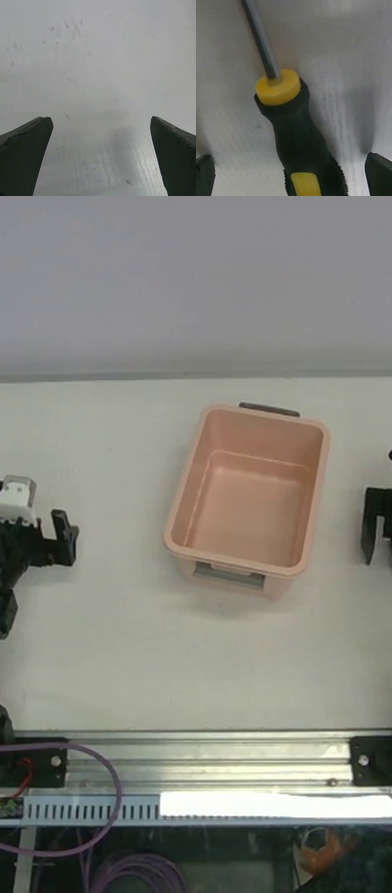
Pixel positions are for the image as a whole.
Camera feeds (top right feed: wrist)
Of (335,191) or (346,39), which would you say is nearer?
(346,39)

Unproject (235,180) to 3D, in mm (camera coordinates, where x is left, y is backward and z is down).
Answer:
(35, -165, 50)

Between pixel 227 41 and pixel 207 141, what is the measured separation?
0.06m

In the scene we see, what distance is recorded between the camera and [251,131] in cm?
13.7

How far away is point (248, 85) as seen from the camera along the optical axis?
11.9cm

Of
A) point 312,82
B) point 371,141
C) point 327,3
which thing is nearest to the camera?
point 327,3

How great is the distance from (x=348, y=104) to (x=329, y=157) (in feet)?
0.09

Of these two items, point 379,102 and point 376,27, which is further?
point 379,102

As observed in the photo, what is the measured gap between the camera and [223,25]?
102mm

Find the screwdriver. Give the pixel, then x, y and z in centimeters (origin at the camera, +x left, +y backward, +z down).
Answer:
(302, 158), at (-0.4, -12.0, 2.7)

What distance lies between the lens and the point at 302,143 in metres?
0.12

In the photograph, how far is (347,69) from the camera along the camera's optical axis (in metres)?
0.12

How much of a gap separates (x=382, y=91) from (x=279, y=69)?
4.8 cm

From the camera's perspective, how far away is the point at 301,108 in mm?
109

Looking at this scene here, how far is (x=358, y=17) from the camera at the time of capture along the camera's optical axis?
0.335 ft

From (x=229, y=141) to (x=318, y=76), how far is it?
0.194 ft

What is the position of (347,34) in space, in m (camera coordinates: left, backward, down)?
(-0.020, -0.106, -0.023)

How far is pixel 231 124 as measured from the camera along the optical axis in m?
0.13
